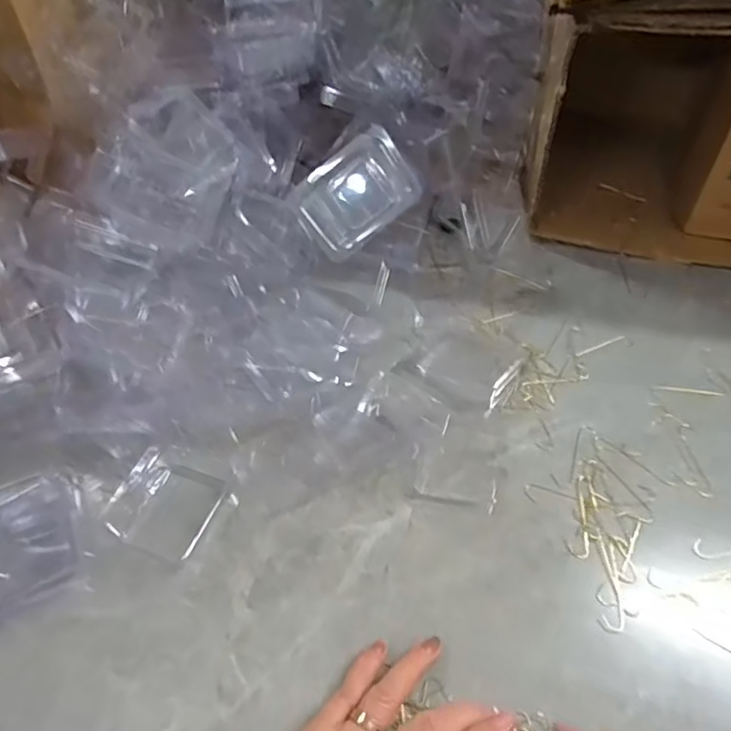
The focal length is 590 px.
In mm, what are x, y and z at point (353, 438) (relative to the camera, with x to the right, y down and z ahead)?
(-9, 57, 454)

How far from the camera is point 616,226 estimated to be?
63.5cm

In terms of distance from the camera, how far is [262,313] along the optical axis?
47.7cm

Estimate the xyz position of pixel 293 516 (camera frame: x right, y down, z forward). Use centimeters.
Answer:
(-5.0, 10.6, 40.9)

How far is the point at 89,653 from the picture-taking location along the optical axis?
1.157 ft

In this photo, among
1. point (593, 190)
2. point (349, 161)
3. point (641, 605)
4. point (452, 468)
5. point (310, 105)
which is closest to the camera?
point (641, 605)

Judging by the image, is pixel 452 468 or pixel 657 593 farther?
pixel 452 468

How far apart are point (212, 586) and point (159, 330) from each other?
19.4 centimetres

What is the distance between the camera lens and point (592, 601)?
0.371 meters

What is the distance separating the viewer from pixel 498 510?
0.416m

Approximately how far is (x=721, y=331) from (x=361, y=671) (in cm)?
44.8

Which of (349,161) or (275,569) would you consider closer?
(275,569)

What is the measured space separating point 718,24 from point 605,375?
0.906 feet

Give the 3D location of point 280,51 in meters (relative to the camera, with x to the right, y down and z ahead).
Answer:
(-0.077, -0.281, 0.527)

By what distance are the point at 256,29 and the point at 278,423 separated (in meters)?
0.340

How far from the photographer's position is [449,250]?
24.00 inches

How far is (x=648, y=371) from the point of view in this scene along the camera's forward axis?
0.505 meters

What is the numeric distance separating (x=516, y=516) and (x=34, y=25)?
509mm

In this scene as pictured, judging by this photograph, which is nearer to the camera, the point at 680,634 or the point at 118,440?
the point at 680,634

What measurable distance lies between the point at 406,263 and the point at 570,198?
0.224m

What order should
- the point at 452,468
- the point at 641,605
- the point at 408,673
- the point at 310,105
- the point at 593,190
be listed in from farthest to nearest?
the point at 593,190 > the point at 310,105 > the point at 452,468 > the point at 641,605 > the point at 408,673

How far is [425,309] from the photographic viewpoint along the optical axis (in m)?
0.547

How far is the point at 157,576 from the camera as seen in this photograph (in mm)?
379
